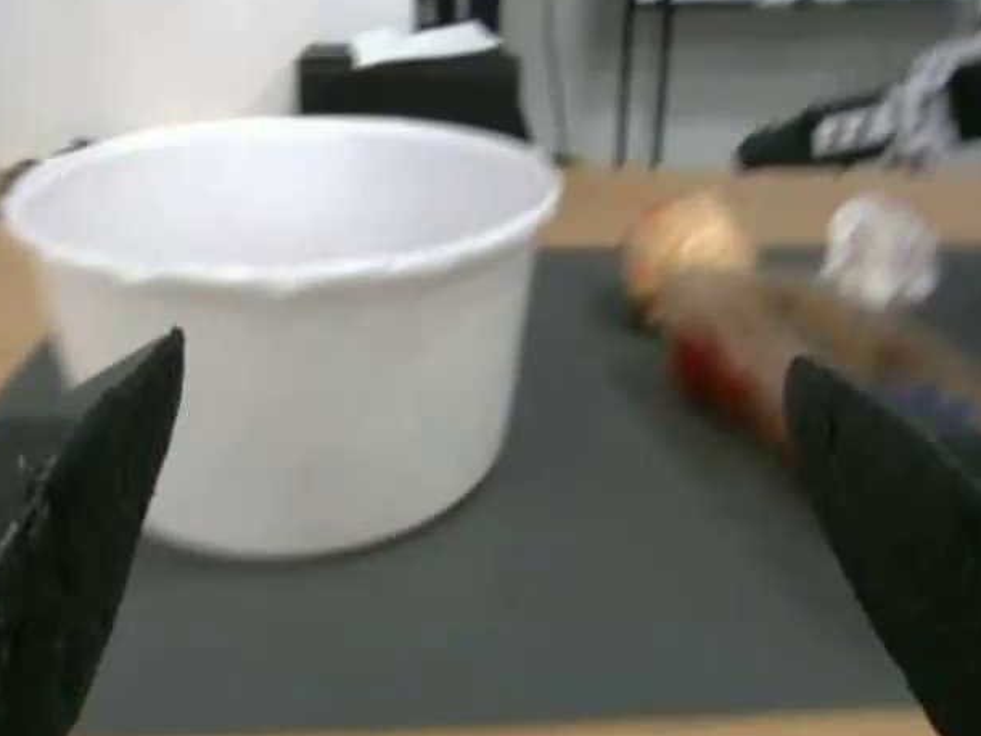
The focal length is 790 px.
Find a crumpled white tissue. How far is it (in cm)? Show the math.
Location: (880, 249)
Endpoints: (825, 243), (938, 264)
Size in the image = sqrt((938 - 825)^2 + (264 - 243)^2) = 115 px
Physical size: about 6.5 cm
Distance from the camera = focal length * physical size / size in the image = 790 * 6.5 / 115 = 44.7 cm
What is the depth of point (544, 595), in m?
0.279
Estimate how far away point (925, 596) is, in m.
0.094
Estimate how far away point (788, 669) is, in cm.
25.0
